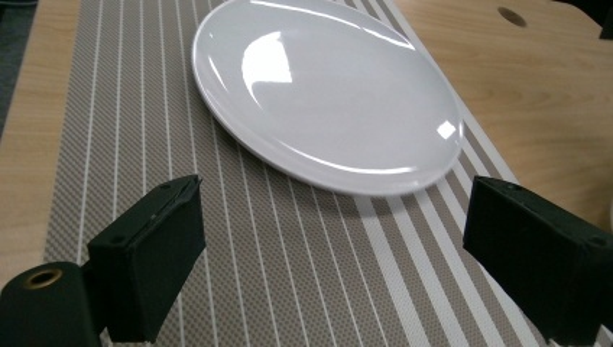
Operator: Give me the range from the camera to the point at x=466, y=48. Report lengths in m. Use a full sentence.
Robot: The point at x=466, y=48 has a depth from the camera of 0.355 m.
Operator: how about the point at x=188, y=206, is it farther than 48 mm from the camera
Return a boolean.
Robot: true
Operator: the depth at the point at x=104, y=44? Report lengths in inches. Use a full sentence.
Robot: The point at x=104, y=44 sits 7.9 in from the camera.
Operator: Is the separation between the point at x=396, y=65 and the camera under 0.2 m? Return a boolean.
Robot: false
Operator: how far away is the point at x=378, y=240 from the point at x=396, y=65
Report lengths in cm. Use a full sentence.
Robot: The real-world distance between the point at x=396, y=65 and the point at x=378, y=240 is approximately 16.9 cm.
